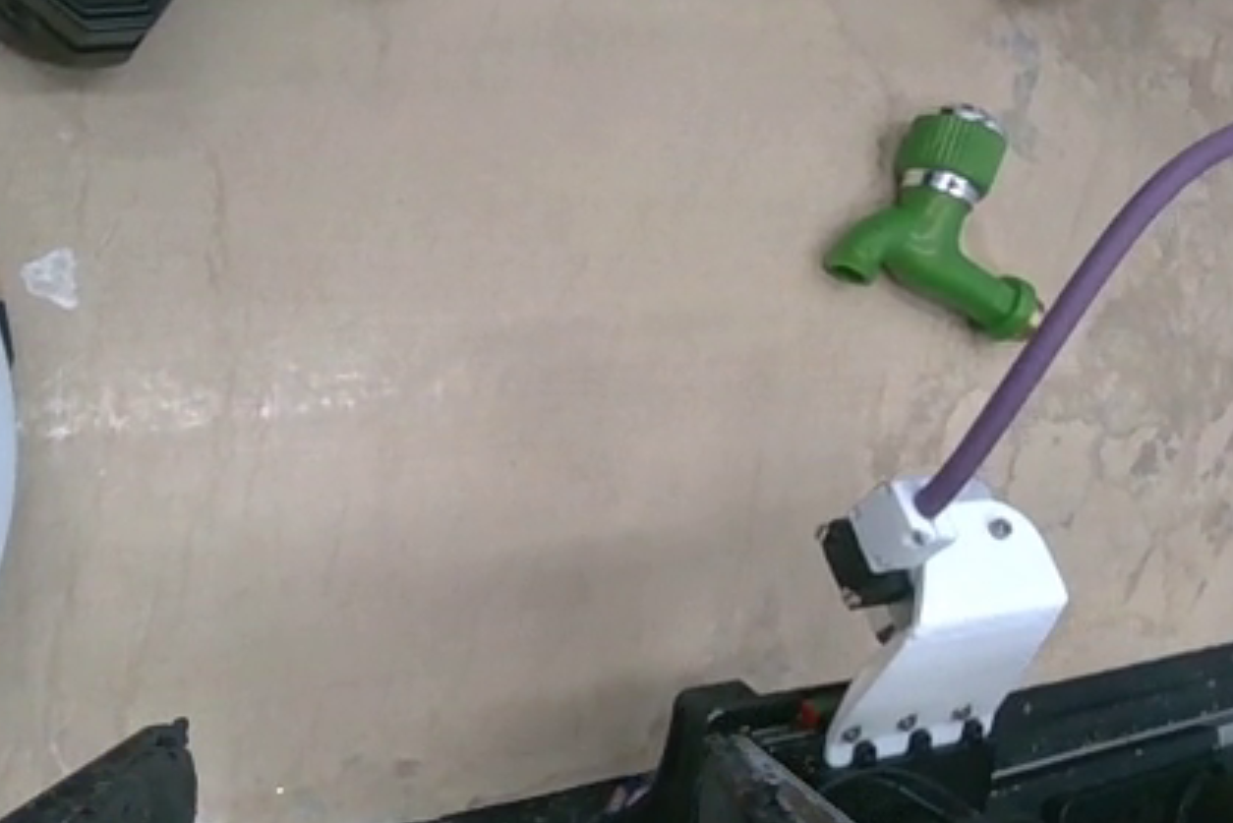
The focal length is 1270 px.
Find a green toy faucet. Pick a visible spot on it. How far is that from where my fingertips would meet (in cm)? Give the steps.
Where the fingertips would meet: at (446, 753), depth ≈ 14.8 cm
Green toy faucet: at (907, 240), depth ≈ 49.8 cm
Ahead = object depth − fingertip depth = 49.8 − 14.8 = 35.0 cm
Right of the fingertips ≈ 16.2 cm
Down from the fingertips ≈ -14.4 cm
Straight-line distance = √(ahead² + right² + down²) = √(35.0² + 16.2² + (-14.4)²) = 41.2 cm
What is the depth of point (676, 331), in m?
0.47
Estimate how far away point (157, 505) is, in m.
0.38
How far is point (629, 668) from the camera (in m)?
0.46
